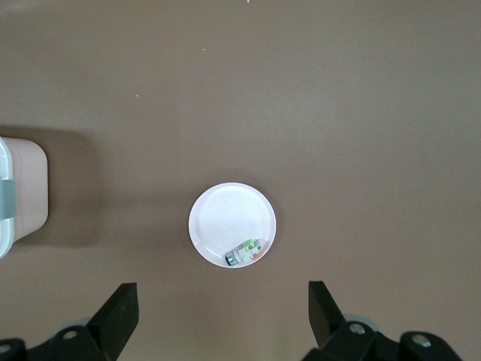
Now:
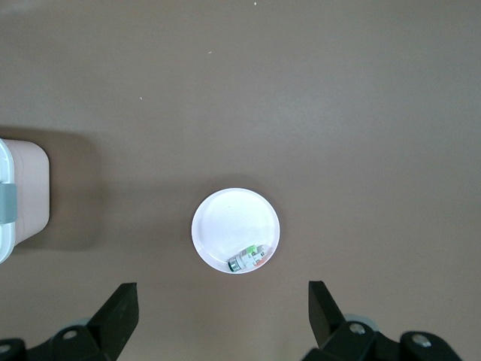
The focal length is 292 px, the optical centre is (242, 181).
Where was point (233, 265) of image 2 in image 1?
[230, 260]
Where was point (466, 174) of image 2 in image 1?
[459, 166]
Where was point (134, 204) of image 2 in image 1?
[131, 200]
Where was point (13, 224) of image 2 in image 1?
[11, 220]
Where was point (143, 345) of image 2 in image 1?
[143, 341]
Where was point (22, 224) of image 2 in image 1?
[21, 220]
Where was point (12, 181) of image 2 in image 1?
[10, 178]
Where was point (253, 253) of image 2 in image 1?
[250, 247]
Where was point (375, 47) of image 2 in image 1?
[367, 41]
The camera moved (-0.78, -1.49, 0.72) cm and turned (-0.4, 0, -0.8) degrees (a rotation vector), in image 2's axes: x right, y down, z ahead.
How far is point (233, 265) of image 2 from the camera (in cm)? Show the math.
Same point in image 1: (230, 260)
Lens distortion: small
With the camera's turn undone = (230, 260) rotated by (0.4, 0, 0.8) degrees = (229, 258)
Parallax in y = 258 - 265 = -7 px, too small to triangulate
Depth by eye ≈ 60.6 cm
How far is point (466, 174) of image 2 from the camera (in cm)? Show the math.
Same point in image 1: (459, 166)
Lens distortion: small
With the camera's turn undone = (459, 166) rotated by (0.4, 0, 0.8) degrees = (459, 167)
Parallax in x = 459 - 466 = -7 px, too small to triangulate
Depth by eye ≈ 60.3 cm
